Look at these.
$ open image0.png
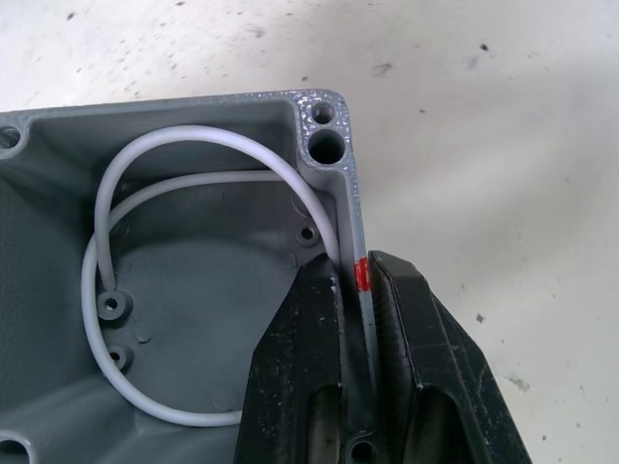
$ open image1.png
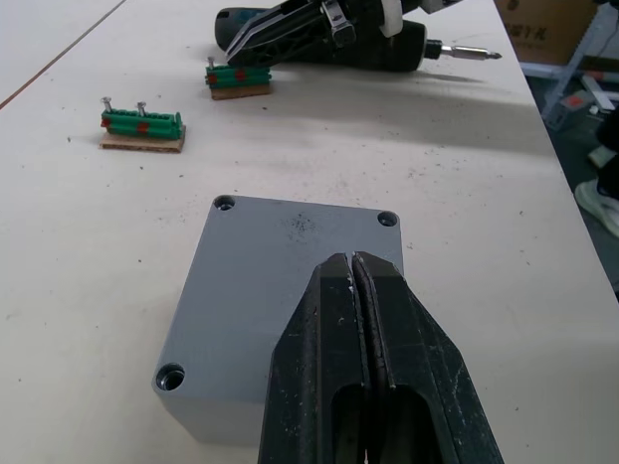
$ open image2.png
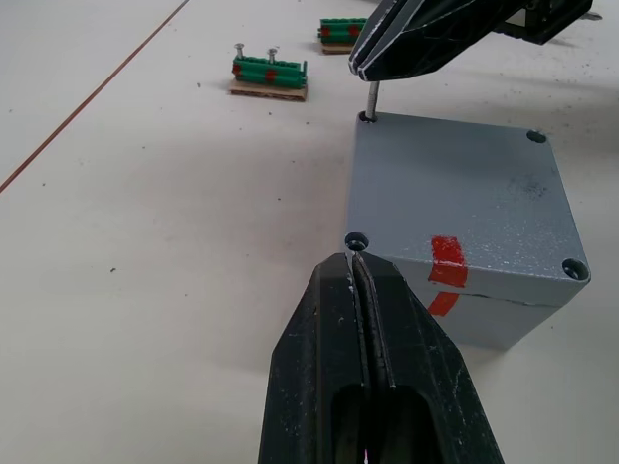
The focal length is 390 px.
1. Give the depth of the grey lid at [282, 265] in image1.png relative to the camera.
12.8 cm
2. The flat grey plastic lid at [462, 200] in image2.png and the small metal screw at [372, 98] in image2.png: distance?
5.2 cm
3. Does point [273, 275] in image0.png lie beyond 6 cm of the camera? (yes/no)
Yes
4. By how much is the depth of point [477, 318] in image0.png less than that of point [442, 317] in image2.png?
2.9 cm
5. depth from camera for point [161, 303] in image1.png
17.6 cm
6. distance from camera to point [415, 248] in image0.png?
11.2 cm
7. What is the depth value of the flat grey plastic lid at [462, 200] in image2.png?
13.1 cm
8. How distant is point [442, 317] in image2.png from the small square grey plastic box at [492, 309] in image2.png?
1.7 cm
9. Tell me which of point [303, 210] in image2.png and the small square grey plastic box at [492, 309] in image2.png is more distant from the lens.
Point [303, 210] in image2.png
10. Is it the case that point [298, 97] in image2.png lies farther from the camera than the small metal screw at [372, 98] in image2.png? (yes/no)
Yes
